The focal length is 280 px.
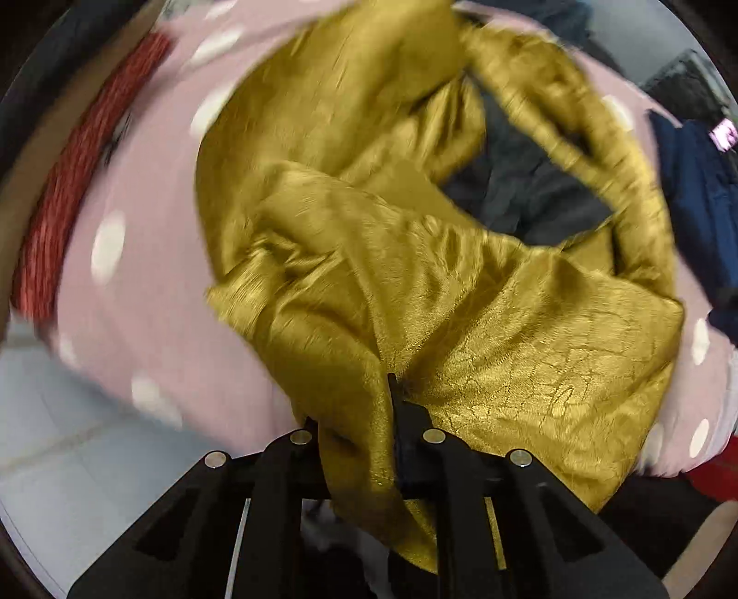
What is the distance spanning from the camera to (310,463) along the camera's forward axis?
6.8 centimetres

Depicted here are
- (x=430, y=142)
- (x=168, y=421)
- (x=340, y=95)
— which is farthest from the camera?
(x=168, y=421)

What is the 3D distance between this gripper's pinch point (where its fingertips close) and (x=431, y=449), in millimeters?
68

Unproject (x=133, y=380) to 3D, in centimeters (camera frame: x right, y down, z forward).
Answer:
(-24.6, 7.5, 21.0)

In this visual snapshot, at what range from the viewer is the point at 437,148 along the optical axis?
182 mm

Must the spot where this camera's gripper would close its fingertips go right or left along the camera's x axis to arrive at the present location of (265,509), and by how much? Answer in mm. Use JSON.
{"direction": "left", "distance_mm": 22}

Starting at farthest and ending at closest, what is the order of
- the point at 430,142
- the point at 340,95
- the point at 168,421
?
the point at 168,421
the point at 430,142
the point at 340,95

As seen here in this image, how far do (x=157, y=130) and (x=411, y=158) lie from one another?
1.007 feet

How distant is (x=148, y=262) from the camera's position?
213 millimetres

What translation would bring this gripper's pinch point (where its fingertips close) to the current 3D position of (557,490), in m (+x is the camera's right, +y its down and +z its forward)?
(0.045, 0.008, -0.086)

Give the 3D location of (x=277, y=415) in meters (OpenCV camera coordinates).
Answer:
(-0.075, 0.088, 0.211)

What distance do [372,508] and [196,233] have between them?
25.0cm

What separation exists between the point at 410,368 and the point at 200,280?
0.638ft

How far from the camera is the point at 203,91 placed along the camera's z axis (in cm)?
21.6

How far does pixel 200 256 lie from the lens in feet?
0.701

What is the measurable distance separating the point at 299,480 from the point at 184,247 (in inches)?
9.29

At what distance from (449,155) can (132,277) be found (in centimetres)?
31.6

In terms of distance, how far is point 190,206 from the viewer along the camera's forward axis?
0.215 m

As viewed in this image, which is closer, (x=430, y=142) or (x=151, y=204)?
(x=430, y=142)

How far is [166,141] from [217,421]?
30.6cm

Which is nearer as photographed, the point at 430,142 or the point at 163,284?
the point at 430,142

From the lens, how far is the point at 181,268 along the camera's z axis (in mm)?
213

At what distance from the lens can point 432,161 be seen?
7.14 inches

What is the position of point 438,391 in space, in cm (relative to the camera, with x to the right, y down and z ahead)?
(3.2, 3.9, 12.5)

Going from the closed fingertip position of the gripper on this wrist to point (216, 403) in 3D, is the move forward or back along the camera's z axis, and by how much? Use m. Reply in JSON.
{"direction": "forward", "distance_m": 0.080}

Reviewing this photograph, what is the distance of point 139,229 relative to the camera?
0.214 m

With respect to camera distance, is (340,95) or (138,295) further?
(138,295)
